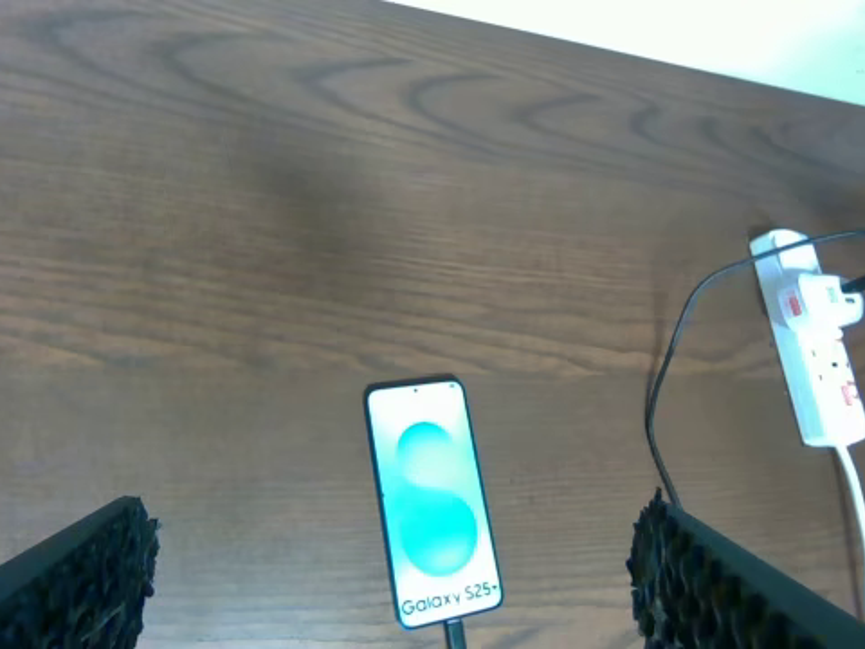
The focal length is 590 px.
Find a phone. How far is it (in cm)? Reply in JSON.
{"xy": [424, 457], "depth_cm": 40.7}
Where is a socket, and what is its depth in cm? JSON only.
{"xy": [813, 350], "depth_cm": 52.9}
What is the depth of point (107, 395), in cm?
36.5
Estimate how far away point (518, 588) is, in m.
0.406
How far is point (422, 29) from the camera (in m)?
0.539
